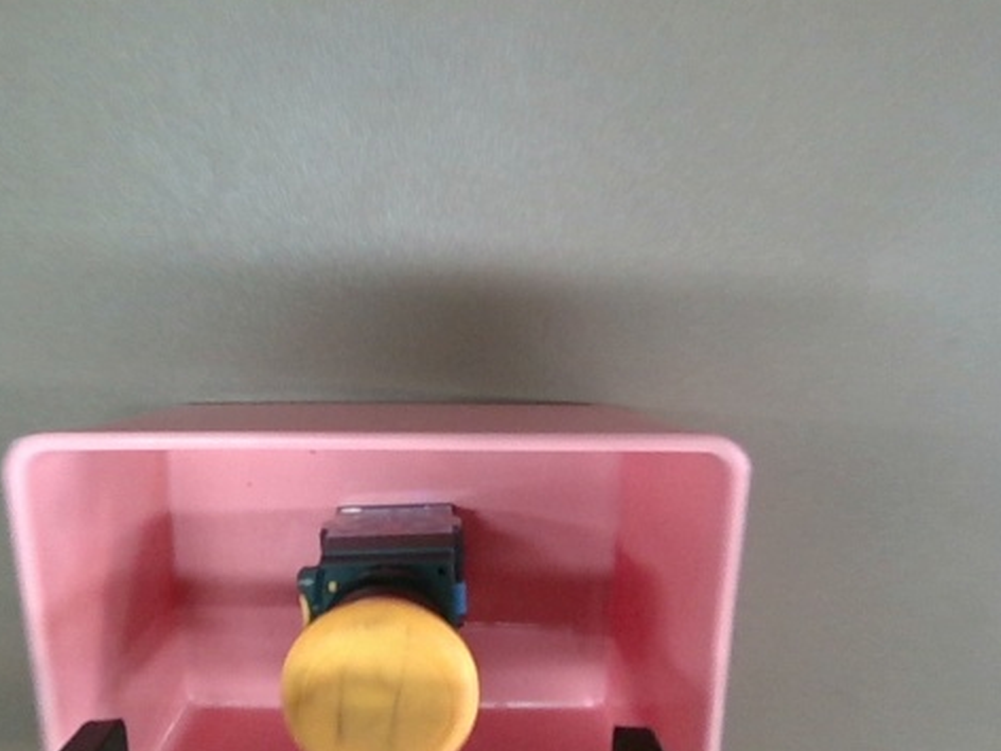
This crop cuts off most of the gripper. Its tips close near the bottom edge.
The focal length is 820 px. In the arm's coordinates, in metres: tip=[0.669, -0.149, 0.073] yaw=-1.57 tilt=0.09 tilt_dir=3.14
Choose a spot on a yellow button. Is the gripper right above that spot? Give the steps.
Yellow button: at (380, 673)
Where the gripper would land: (377, 747)
Gap right in the picture ≈ 0.001 m
Gap up in the picture ≈ 0.016 m
Picture right, in the arm's axes = (cos(yaw), sin(yaw)) = (cos(-1.57), sin(-1.57)) = (0.001, -1.000)
Picture up, in the arm's axes = (-sin(yaw), cos(yaw)) = (1.000, 0.001)
Move = gap right · picture right + gap up · picture up = 0.001 · (0.001, -1.000) + 0.016 · (1.000, 0.001) = (0.016, -0.001) m
Target = tip + move = (0.669, -0.149) + (0.016, -0.001) = (0.685, -0.150) m
Distance to move = √(0.016² + (-0.001)²) = 0.016 m
Lined up (within 0.02 m)? 0.016 < 0.02, so yes
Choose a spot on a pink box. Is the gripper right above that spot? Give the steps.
Pink box: at (164, 529)
Where the gripper would land: (377, 747)
Gap right in the picture ≈ -0.063 m
Gap up in the picture ≈ 0.024 m
Picture right, in the arm's axes = (cos(yaw), sin(yaw)) = (cos(-1.57), sin(-1.57)) = (0.001, -1.000)
Picture up, in the arm's axes = (-sin(yaw), cos(yaw)) = (1.000, 0.001)
Move = gap right · picture right + gap up · picture up = -0.063 · (0.001, -1.000) + 0.024 · (1.000, 0.001) = (0.024, 0.063) m
Target = tip + move = (0.669, -0.149) + (0.024, 0.063) = (0.693, -0.086) m
Distance to move = √(0.024² + 0.063²) = 0.067 m
Lined up (within 0.02 m)? 0.067 ≥ 0.02, so no
